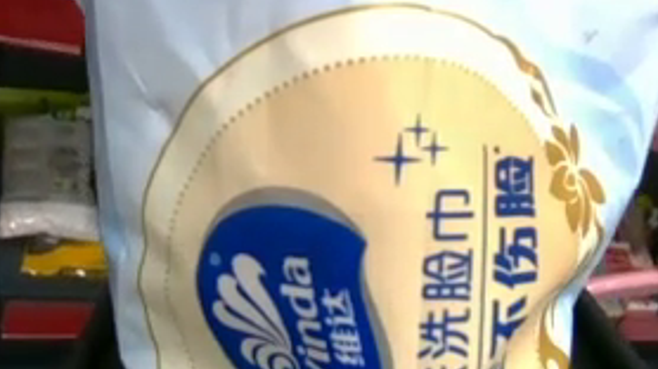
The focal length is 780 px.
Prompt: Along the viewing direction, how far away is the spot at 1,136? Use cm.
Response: 79.6 cm.

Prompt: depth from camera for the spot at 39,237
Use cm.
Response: 74.0 cm.

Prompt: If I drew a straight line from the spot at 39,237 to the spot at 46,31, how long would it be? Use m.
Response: 0.362 m.

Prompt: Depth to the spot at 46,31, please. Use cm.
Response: 43.2 cm.

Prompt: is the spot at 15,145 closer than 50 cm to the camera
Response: No.

